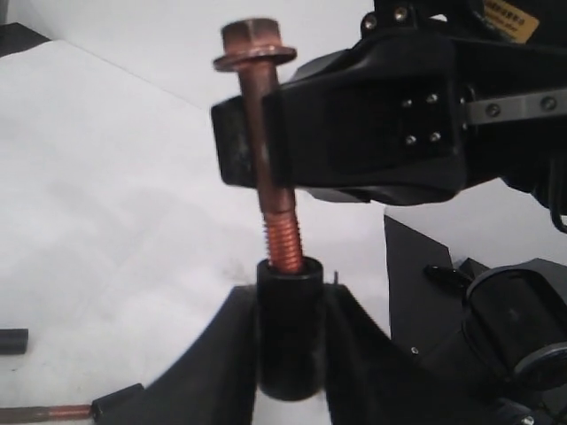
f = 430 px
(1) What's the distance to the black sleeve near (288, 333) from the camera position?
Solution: About 10.2 centimetres.
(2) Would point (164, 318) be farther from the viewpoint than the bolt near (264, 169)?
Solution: Yep.
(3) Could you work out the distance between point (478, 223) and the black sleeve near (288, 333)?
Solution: Somewhere around 71.9 centimetres.
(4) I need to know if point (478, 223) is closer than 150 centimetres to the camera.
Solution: Yep.
